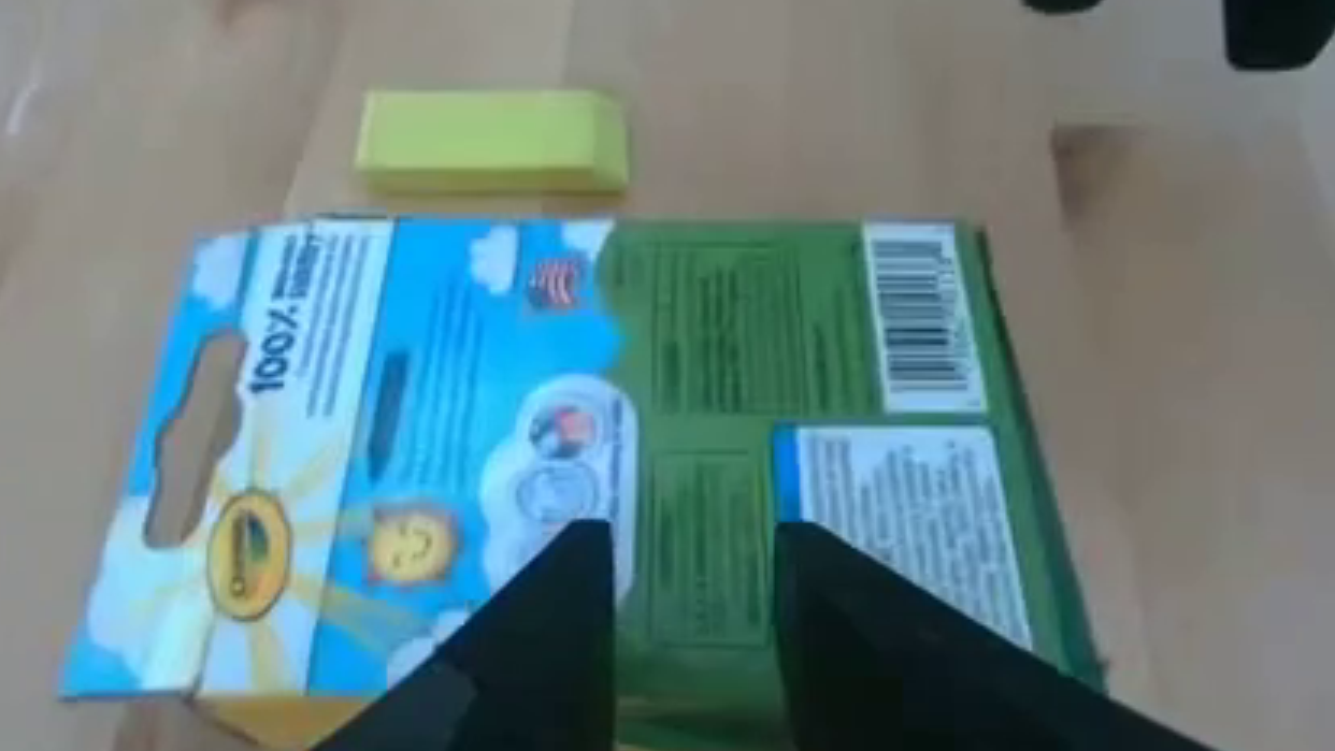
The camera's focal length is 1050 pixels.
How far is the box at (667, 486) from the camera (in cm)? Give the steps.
Real span ≈ 11.3 cm
Opposite edges: (126, 481), (1045, 490)
Span in the image = √((1045 − 126)² + (490 − 481)²) = 919 px
Depth = focal length × real span ÷ span in the image = 1050 × 11.3 ÷ 919 = 12.9 cm
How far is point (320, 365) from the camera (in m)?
0.139
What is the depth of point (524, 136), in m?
0.193
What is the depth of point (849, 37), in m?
0.210
